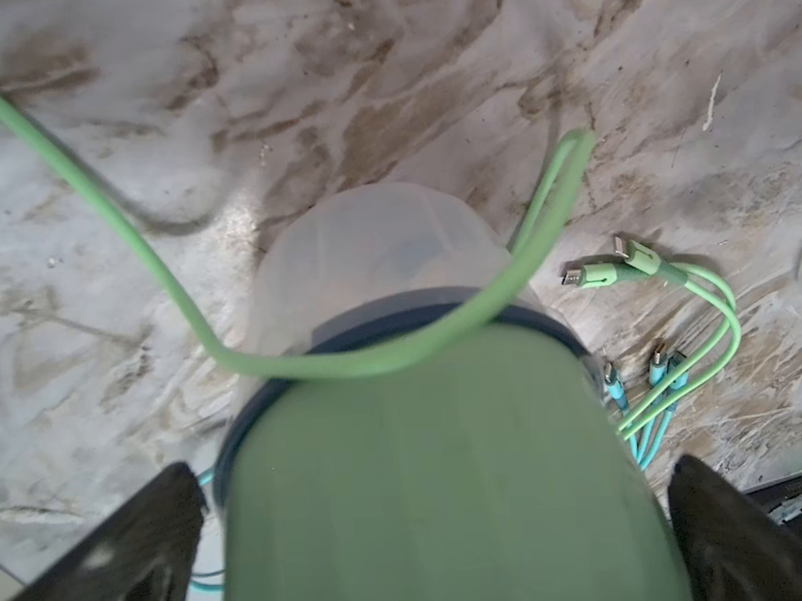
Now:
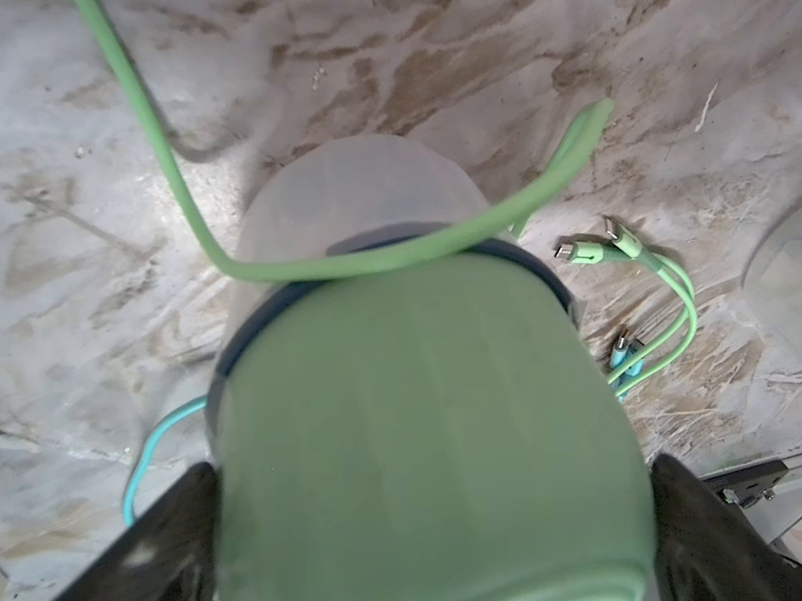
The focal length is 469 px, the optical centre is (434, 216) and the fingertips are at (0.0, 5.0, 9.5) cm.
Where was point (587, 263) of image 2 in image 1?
[601, 285]
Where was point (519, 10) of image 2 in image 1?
[465, 47]
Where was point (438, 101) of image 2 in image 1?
[396, 153]
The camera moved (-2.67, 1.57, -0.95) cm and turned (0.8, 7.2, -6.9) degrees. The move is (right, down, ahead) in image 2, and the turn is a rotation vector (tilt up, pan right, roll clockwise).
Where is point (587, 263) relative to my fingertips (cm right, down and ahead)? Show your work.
Same point in image 1: (601, 285)
Lens distortion: small
Without the rotation = (601, 285) rotated by (-0.8, -7.2, 6.9) degrees = (528, 305)
Shift in x = 528 - 587 = -59 px
Pixels from centre = 528 - 434 = 94 px
Depth = (focal length * move right - pixels from centre * move ahead) / shift = (469 * (-2.67) - 94 * (-0.95)) / (-59) = (-1252.23 - (-89.3)) / (-59) = -1162.93 / (-59) = 19.7 cm
Right of the camera: about 6.4 cm
Down from the camera: about 1.8 cm
From the fingertips = (right, down, depth) - fingertips = (6.4, 1.8, 19.7) - (0.0, 5.0, 9.5) = (6.4, -3.2, 10.2) cm
Would closing now pinch that exact spot? no
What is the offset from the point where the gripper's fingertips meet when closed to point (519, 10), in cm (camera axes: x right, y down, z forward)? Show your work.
Same point in image 1: (465, 47)
Lens distortion: small
Without the rotation = (465, 47) rotated by (-0.8, -7.2, 6.9) degrees = (426, 56)
Shift in x = 426 - 519 = -93 px
Pixels from centre = 426 - 434 = -8 px
Depth = (focal length * move right - pixels from centre * move ahead) / shift = (469 * (-2.67) - (-8) * (-0.95)) / (-93) = (-1252.23 - 7.6) / (-93) = -1259.83 / (-93) = 13.5 cm
Right of the camera: about 2.5 cm
Down from the camera: about -5.6 cm
From the fingertips = (right, down, depth) - fingertips = (2.5, -5.6, 13.5) - (0.0, 5.0, 9.5) = (2.5, -10.6, 4.0) cm
Would closing now pinch that exact spot? no
